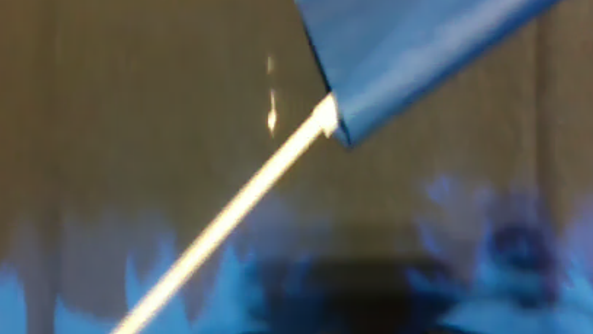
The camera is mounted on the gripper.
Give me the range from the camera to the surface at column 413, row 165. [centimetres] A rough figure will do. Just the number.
31
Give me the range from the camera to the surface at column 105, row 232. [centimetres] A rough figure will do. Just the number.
31
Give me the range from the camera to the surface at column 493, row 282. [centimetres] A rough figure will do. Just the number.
31
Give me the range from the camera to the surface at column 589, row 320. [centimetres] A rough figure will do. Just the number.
31
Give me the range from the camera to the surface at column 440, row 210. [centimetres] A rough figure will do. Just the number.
31
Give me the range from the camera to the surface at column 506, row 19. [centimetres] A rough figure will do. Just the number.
31
